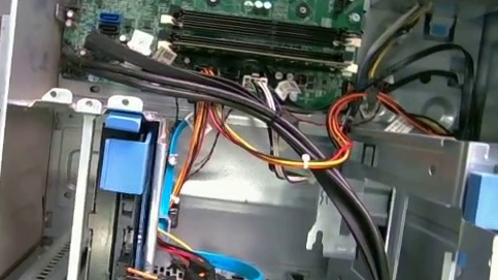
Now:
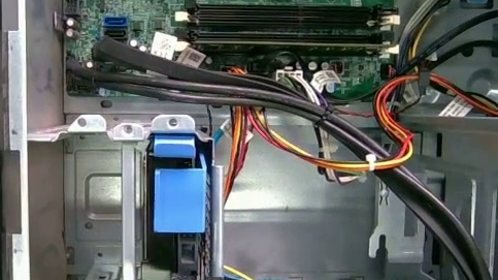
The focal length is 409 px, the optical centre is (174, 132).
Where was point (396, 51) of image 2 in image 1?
[355, 70]
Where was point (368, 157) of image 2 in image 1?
[304, 156]
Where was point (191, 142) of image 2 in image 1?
[138, 119]
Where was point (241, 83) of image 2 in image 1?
[205, 81]
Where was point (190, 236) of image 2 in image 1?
[130, 196]
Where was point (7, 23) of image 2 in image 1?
[2, 8]
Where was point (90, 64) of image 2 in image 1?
[83, 52]
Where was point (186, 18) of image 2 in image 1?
[170, 21]
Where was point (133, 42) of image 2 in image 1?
[122, 37]
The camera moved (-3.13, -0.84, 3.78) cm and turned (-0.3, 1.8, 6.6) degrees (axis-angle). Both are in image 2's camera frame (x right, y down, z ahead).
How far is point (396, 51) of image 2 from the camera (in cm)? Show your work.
Match in image 1: (355, 70)
Lens distortion: small
With the camera's turn undone = (355, 70) rotated by (0.3, -1.8, -6.6) degrees = (332, 49)
Parallax in x = 332 − 396 = -64 px
Pixels from centre = 332 − 174 = 158 px
Depth = (focal length × move right − pixels from centre × move ahead) / parallax = (409 × (-3.13) − 158 × 3.78) / (-64) = (-1280.17 − 597.24) / (-64) = -1877.41 / (-64) = 29.3 cm
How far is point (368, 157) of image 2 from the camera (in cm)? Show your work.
Match in image 1: (304, 156)
Lens distortion: small
With the camera's turn undone = (304, 156) rotated by (0.3, -1.8, -6.6) degrees = (292, 139)
Parallax in x = 292 − 368 = -76 px
Pixels from centre = 292 − 174 = 118 px
Depth = (focal length × move right − pixels from centre × move ahead) / parallax = (409 × (-3.13) − 118 × 3.78) / (-76) = (-1280.17 − 446.04) / (-76) = -1726.21 / (-76) = 22.7 cm
